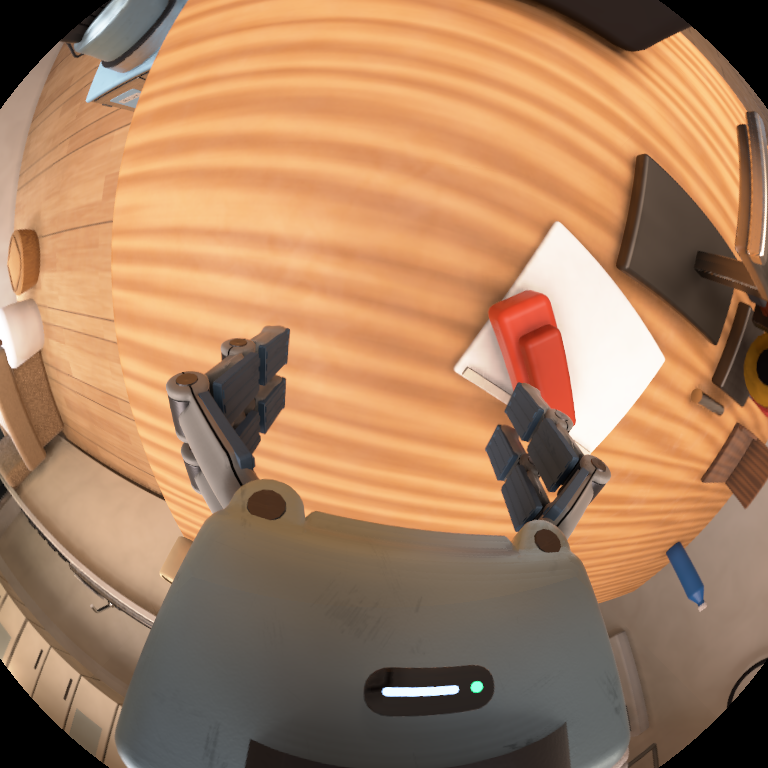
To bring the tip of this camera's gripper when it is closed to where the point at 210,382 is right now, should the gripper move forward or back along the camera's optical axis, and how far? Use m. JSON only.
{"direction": "back", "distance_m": 0.063}

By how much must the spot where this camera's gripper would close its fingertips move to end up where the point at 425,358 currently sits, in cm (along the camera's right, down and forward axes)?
(2.8, -2.7, 9.2)

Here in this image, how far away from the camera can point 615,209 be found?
0.530ft

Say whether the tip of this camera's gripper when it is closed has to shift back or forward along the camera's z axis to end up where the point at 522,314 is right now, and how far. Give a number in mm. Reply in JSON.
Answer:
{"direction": "forward", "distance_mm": 26}

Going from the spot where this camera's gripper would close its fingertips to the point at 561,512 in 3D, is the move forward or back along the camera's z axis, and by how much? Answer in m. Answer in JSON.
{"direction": "back", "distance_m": 0.086}

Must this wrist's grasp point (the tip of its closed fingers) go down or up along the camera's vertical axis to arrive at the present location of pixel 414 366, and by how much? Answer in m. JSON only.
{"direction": "up", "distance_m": 0.021}

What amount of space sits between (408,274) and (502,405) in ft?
0.495

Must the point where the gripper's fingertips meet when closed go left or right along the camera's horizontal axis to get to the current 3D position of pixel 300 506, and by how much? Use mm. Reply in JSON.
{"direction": "left", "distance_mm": 24}

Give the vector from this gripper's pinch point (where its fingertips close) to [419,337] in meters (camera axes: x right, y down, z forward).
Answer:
(0.022, -0.044, 0.084)

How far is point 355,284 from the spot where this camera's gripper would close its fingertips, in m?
0.111

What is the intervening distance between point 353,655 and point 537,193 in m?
0.269

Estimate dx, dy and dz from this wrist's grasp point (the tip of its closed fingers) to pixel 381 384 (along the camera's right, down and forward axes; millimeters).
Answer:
(-10, -5, 106)

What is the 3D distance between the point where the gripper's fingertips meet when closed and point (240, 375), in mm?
82

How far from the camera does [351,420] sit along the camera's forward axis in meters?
0.274

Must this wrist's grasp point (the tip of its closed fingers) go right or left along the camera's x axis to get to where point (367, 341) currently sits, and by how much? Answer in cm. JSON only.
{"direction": "left", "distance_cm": 2.1}

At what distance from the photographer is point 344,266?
0.208 m

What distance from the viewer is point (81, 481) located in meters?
1.283

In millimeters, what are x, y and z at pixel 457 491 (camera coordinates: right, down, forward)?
(88, 128, 315)

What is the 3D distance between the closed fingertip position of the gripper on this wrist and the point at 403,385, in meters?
0.106

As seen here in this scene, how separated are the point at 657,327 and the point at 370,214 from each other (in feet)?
1.046
